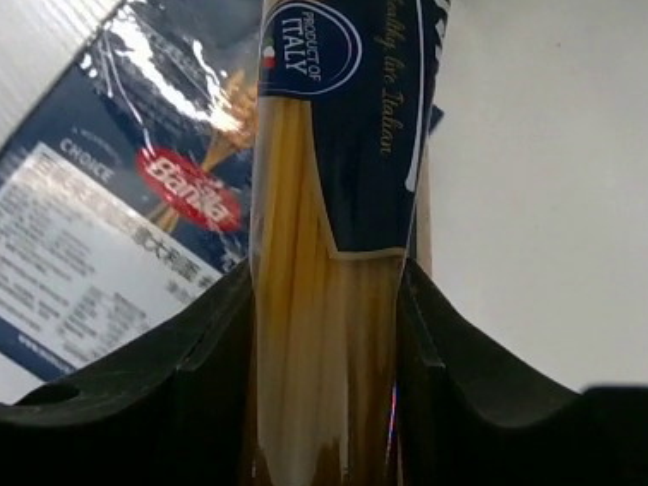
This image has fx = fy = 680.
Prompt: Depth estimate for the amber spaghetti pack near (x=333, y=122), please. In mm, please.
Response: Maybe 139 mm.

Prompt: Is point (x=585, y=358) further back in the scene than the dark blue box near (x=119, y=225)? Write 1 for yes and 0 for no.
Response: 1

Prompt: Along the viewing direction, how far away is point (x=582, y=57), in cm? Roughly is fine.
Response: Roughly 39 cm.

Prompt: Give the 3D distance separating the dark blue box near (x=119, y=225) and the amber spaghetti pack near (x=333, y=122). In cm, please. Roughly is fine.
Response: 17 cm

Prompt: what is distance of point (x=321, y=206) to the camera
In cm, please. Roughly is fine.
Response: 13 cm, roughly.

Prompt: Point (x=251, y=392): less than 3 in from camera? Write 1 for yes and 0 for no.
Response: 0

